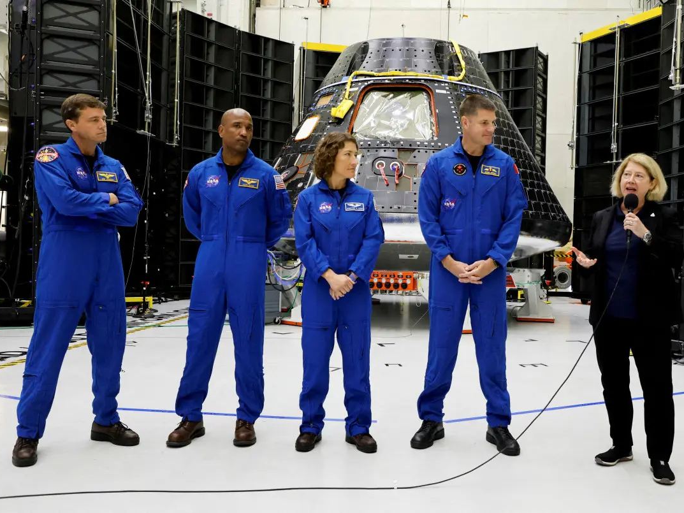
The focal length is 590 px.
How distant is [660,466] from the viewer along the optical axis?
2.59 meters

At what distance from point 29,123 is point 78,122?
16.1ft

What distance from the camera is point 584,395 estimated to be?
4167 mm

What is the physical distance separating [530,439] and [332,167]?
179cm

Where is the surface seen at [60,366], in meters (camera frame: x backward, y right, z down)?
(-2.89, -1.36, 0.53)

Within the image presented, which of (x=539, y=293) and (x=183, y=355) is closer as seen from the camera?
(x=183, y=355)

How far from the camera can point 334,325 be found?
3.02 m

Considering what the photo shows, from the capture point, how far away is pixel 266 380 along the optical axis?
452 cm

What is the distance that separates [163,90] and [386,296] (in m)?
5.78

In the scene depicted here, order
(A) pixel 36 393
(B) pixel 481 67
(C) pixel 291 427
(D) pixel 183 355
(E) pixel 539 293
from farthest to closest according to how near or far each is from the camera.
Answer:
(E) pixel 539 293
(B) pixel 481 67
(D) pixel 183 355
(C) pixel 291 427
(A) pixel 36 393

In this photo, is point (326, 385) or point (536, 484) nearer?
point (536, 484)

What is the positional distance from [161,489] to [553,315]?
7675 millimetres

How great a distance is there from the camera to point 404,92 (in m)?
6.47

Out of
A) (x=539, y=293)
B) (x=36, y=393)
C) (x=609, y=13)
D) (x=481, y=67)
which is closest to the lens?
(x=36, y=393)

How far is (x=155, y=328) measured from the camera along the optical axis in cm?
716

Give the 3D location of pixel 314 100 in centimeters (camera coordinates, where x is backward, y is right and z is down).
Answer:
(-710, -33, -187)

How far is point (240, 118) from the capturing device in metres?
3.05

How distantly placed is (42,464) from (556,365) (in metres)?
4.15

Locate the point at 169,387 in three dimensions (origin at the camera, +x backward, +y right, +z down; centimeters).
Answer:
(-424, -123, 93)

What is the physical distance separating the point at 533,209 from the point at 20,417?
16.5 ft

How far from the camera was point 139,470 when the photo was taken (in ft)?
8.75

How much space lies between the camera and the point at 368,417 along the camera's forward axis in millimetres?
3029
